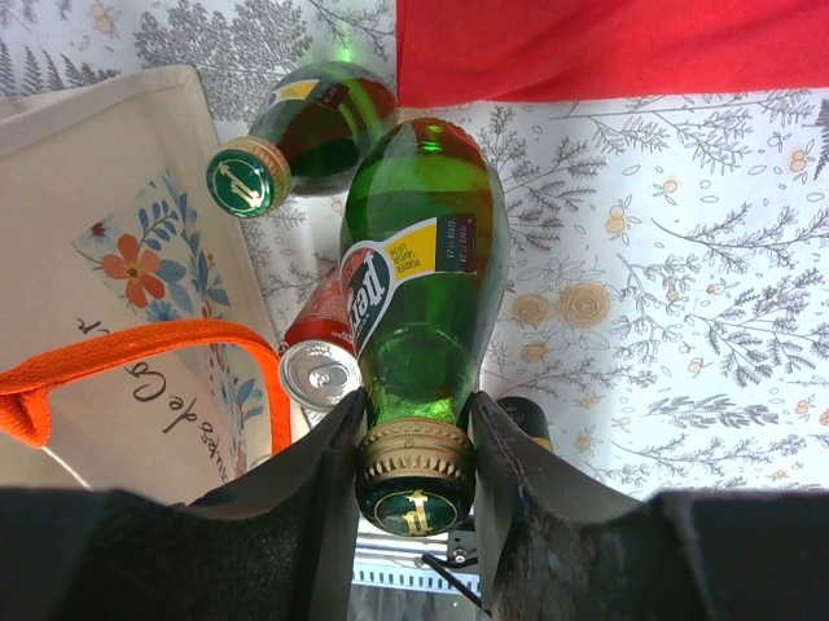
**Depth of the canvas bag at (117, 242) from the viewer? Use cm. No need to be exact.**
approximately 27 centimeters

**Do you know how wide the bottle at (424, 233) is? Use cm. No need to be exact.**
approximately 4 centimeters

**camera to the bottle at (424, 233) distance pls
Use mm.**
approximately 162 millimeters

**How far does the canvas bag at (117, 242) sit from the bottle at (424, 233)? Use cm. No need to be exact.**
approximately 20 centimeters

